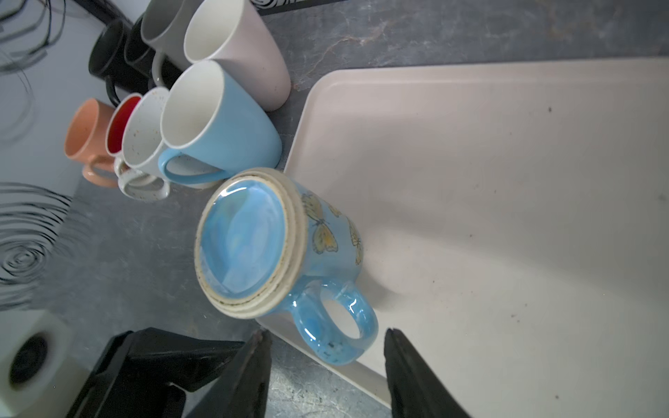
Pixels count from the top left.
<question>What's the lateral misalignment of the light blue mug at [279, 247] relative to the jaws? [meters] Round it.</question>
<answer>left 0.02 m</answer>
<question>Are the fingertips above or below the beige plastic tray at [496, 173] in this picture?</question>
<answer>below</answer>
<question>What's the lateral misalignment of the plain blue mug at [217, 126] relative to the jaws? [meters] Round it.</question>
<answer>left 0.09 m</answer>
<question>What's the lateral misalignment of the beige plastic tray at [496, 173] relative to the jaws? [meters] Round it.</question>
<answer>right 0.14 m</answer>
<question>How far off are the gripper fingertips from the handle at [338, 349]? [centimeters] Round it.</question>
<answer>3 cm</answer>
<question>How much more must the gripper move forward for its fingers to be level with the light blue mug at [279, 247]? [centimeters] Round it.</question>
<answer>4 cm</answer>
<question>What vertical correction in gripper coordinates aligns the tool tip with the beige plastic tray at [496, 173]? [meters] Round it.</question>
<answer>up 0.03 m</answer>
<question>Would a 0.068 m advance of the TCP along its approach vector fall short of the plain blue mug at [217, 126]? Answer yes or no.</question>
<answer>yes</answer>
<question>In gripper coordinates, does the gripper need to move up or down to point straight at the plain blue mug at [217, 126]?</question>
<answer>up</answer>
